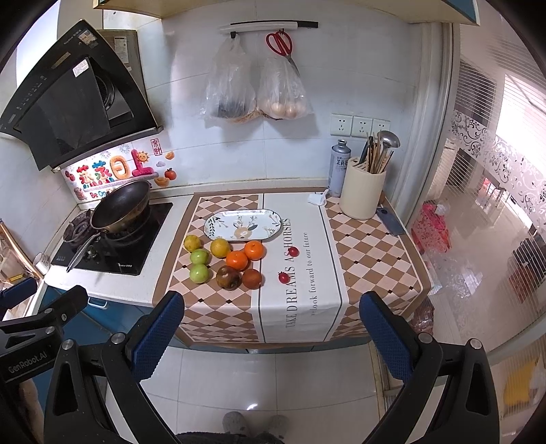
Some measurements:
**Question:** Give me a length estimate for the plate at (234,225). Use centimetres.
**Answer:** 28.6

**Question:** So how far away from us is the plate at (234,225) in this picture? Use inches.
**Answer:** 30.3

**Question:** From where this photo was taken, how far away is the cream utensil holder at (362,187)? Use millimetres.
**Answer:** 677

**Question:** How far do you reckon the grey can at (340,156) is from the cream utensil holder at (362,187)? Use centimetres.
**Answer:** 16.3

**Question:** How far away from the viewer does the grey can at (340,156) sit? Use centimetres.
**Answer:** 75.0

